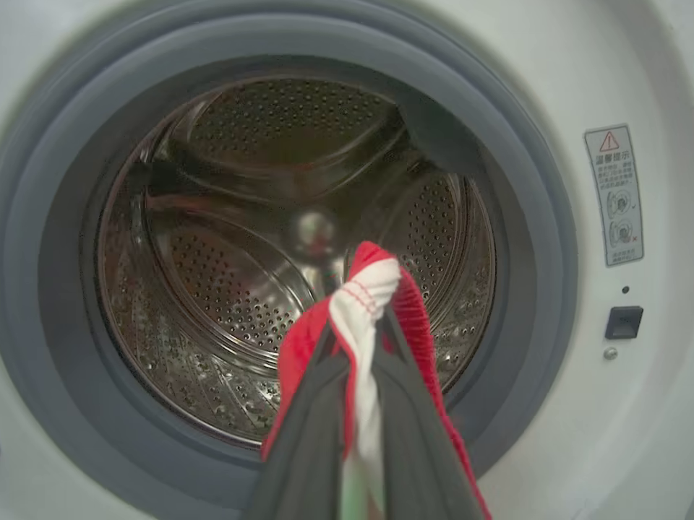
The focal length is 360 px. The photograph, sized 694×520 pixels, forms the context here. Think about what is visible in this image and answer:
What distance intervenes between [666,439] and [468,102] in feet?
0.824

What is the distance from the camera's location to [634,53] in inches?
6.44

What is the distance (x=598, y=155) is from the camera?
7.12 inches

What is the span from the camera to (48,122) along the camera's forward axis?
0.160 m

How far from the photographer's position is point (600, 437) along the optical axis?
232 mm

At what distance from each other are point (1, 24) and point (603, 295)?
335 mm

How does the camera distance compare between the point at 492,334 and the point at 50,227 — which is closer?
the point at 50,227

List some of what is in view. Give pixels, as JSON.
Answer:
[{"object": "washing machine", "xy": [223, 274]}]

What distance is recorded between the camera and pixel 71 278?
0.217m

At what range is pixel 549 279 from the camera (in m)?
0.198

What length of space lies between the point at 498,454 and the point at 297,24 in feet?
0.895

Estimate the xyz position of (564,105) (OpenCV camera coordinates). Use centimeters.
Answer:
(11.2, -8.0, 17.5)

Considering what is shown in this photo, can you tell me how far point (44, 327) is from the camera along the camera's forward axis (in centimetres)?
19.3

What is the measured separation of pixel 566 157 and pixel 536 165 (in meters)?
0.018

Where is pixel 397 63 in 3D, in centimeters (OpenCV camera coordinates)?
(2.3, -9.1, 16.1)

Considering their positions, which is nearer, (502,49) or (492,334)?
(502,49)

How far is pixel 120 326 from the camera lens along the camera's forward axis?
0.930ft
